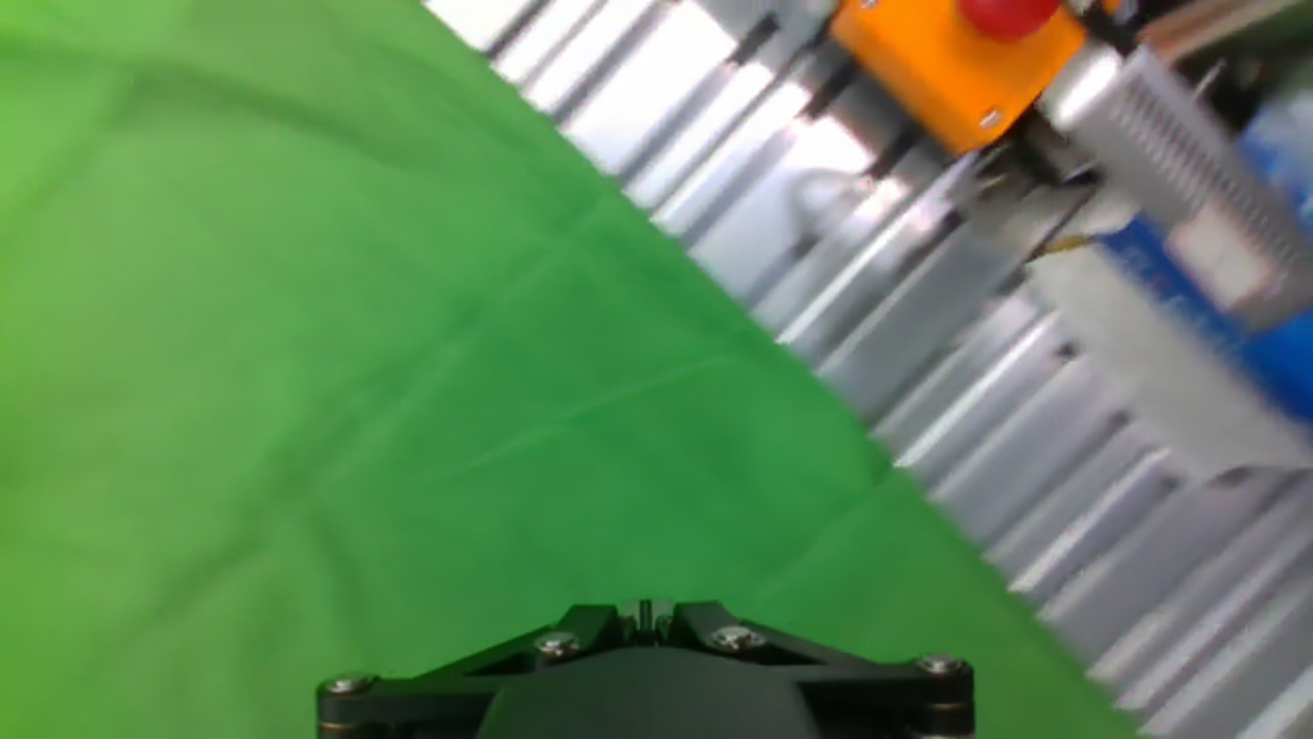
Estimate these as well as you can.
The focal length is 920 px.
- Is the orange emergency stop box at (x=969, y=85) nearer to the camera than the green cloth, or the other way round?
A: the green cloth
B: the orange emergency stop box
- B
